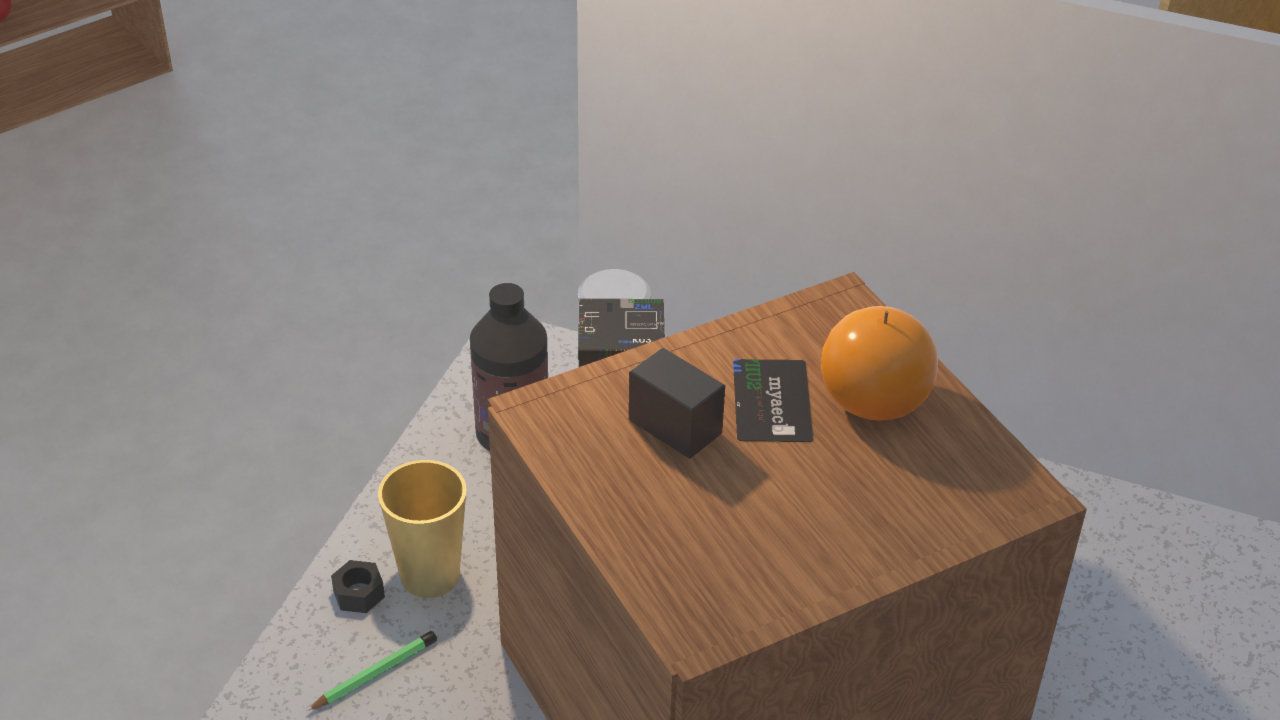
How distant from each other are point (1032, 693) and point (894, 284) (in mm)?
637

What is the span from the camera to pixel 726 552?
119.9cm

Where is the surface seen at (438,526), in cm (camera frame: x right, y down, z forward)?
(-16.1, 13.3, 144.4)

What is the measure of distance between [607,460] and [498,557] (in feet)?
0.603

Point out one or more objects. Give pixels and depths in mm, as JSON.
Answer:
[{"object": "pencil", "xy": [375, 670], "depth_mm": 1444}, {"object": "card", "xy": [772, 400], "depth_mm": 1308}]

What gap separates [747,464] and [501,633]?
1.034 feet

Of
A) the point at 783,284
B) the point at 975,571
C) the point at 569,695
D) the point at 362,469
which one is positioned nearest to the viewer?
the point at 975,571

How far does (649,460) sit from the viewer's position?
4.140 feet

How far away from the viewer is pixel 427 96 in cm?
326.0

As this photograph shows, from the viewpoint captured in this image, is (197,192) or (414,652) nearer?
(414,652)

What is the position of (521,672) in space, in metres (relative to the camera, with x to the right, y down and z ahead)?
(-0.095, 0.251, 1.447)

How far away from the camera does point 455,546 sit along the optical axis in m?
1.482

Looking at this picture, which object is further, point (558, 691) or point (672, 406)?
point (558, 691)

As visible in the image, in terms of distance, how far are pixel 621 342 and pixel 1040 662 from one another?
0.414 meters

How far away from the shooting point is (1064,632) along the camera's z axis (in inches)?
58.89

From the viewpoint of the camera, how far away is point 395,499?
1.491 meters

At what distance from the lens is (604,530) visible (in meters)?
1.212

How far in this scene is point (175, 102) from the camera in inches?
127.29
